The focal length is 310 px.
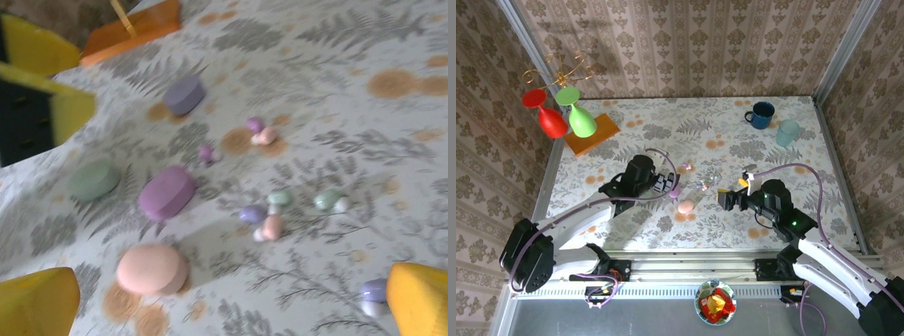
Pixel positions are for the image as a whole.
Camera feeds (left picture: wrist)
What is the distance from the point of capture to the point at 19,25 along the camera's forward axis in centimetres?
23.8

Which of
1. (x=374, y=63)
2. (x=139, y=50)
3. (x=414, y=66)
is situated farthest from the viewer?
(x=139, y=50)

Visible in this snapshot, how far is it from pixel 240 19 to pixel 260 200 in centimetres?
36.4

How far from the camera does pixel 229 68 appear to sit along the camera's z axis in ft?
1.45

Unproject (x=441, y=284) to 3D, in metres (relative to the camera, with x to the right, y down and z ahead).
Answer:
(0.053, 0.028, 0.074)

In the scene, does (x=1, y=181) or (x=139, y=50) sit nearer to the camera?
(x=1, y=181)

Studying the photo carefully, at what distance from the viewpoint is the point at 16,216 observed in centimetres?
40.7

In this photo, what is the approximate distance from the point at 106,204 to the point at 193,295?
162 mm

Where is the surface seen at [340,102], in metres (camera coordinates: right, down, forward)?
(0.125, -0.070, 0.331)

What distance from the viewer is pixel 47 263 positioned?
338mm

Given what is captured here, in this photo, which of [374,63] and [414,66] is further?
[374,63]

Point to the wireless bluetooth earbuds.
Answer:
(272, 226)

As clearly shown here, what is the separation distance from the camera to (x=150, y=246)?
0.27 meters

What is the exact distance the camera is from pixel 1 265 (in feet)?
1.19

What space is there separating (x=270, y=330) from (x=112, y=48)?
22.37 inches

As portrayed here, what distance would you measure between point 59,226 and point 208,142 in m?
0.20

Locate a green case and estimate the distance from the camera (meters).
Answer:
(94,181), 0.355 meters

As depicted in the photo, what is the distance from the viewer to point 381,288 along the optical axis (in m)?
0.20

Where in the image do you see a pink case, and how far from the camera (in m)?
(152,269), 0.257 m

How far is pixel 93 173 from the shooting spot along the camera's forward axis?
1.193 feet
